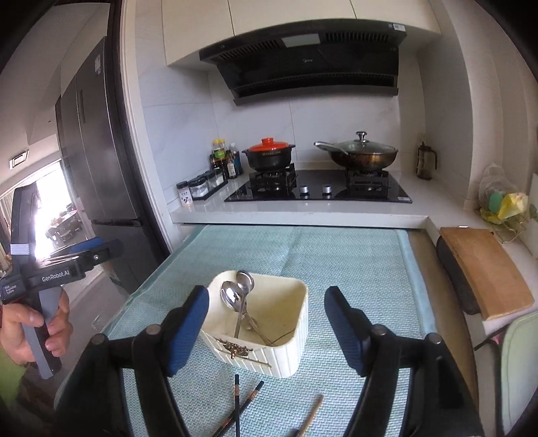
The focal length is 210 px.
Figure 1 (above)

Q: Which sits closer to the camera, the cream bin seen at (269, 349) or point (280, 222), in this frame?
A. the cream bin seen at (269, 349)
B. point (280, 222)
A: A
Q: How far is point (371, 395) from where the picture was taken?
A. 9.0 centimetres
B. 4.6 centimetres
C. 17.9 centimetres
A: B
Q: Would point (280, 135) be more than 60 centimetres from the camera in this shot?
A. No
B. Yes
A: B
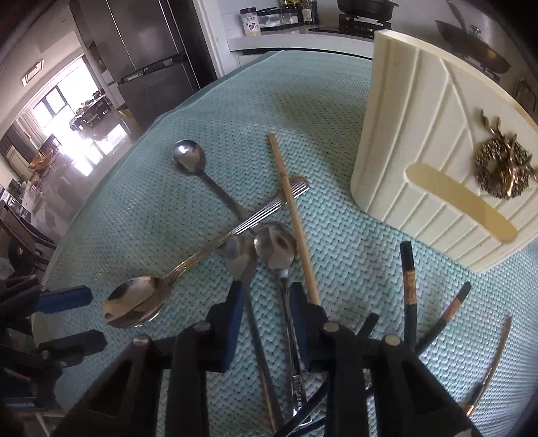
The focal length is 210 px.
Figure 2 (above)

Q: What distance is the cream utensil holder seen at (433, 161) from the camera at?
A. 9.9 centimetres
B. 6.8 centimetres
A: B
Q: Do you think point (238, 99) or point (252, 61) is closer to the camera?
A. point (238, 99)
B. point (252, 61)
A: A
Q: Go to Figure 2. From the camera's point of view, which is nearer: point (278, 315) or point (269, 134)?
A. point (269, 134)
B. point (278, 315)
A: B
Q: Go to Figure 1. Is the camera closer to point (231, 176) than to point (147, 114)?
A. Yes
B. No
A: B
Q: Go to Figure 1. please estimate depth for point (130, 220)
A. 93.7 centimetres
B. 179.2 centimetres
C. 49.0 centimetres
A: A
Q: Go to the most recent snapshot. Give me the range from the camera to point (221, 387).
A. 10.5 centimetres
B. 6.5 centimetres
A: A
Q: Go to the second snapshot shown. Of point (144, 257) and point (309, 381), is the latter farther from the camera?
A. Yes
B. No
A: B
